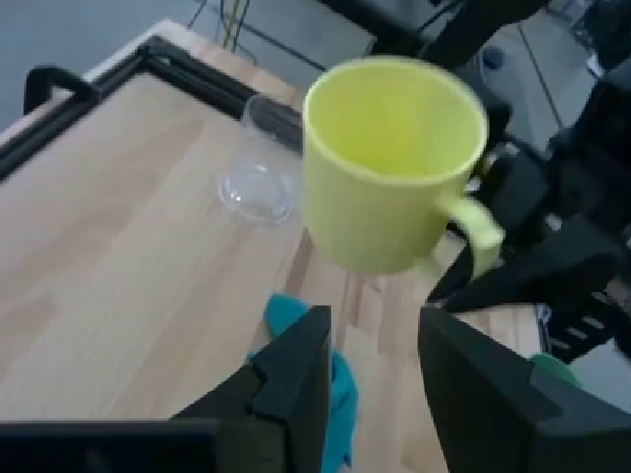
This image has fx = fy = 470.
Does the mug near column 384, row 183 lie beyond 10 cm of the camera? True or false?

true

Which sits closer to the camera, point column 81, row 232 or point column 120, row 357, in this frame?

point column 120, row 357

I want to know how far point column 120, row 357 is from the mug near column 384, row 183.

~19.1 cm

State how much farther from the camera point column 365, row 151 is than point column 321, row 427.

~16.9 cm

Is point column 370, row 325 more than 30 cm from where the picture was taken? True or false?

true

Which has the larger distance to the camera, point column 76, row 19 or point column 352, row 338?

point column 76, row 19

